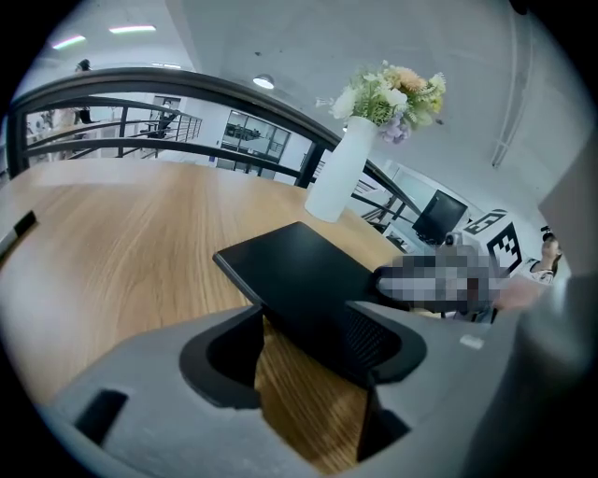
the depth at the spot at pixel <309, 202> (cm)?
about 33.0 centimetres
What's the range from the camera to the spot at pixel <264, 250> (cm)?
about 12.9 centimetres
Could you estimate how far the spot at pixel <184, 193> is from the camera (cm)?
about 18.5 centimetres
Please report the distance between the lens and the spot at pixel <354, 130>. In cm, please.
about 24.0 centimetres
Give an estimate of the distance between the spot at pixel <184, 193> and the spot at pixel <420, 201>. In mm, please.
about 5446 millimetres
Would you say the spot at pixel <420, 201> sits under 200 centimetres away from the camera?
no
